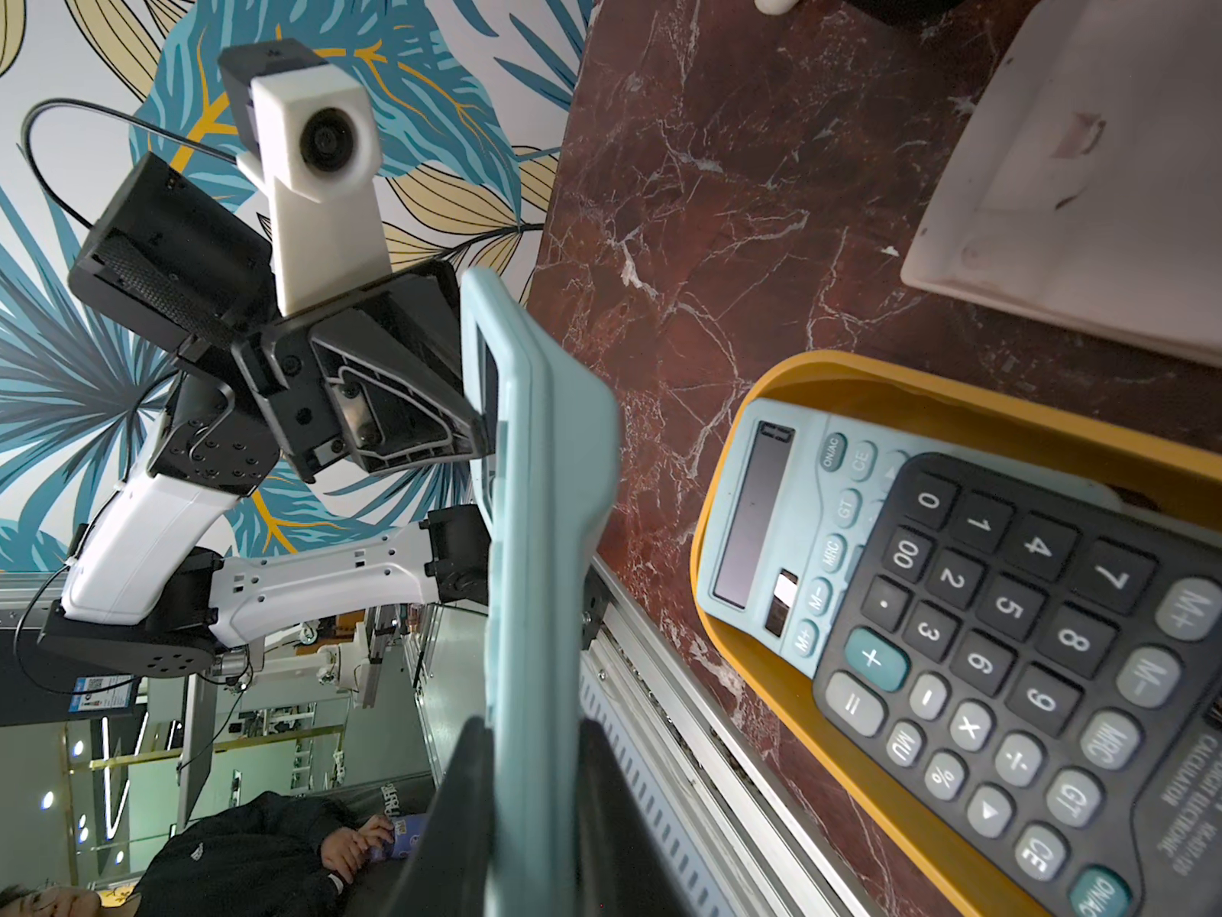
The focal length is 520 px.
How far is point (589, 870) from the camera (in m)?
0.06
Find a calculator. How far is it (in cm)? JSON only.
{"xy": [1052, 666], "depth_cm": 16.8}
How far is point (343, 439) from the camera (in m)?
0.23
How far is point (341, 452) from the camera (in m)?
0.23
